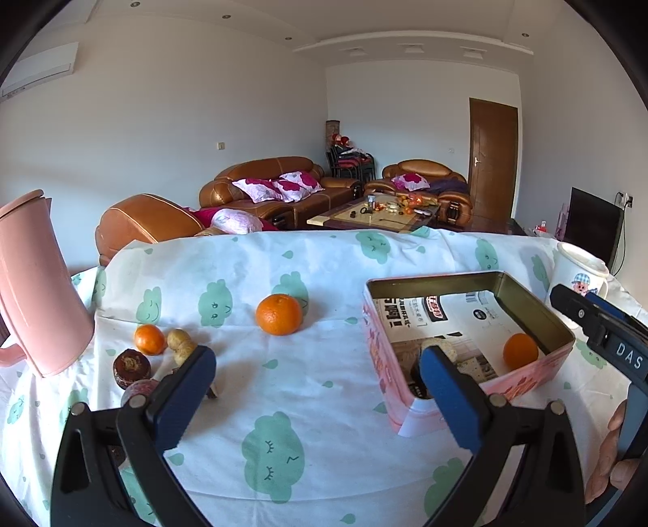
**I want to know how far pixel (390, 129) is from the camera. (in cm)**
367.0 cm.

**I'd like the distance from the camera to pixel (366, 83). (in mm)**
3427 mm.

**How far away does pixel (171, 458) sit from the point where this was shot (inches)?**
4.8 in.

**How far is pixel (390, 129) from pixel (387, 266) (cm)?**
441.9 cm.

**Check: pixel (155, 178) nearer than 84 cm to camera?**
No.

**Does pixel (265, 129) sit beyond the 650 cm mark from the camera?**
No.

